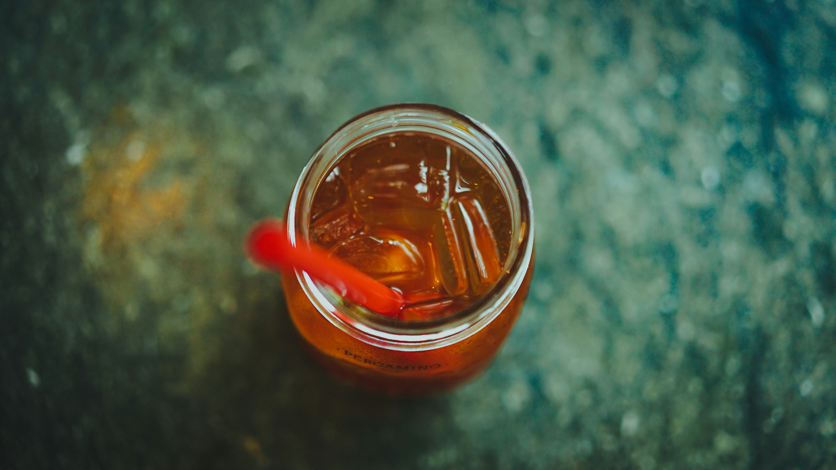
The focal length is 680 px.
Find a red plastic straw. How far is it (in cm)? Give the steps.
Location: (319, 267)
Endpoints: (247, 234), (401, 307)
Apparent span = sqrt((401 - 247)^2 + (307 - 234)^2) = 170 px
Physical span ≈ 4.5 cm
Depth = focal length * physical span / apparent span = 680 * 4.5 / 170 = 18.0 cm
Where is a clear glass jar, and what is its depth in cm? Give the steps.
Location: (398, 339)
Endpoints: (390, 391), (438, 106)
Apparent span = sqrt((438 - 390)^2 + (391 - 106)^2) = 289 px
Physical span ≈ 8.8 cm
Depth = focal length * physical span / apparent span = 680 * 8.8 / 289 = 20.7 cm
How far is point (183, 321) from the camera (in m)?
0.291
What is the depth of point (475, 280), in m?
0.217
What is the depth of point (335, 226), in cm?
22.0
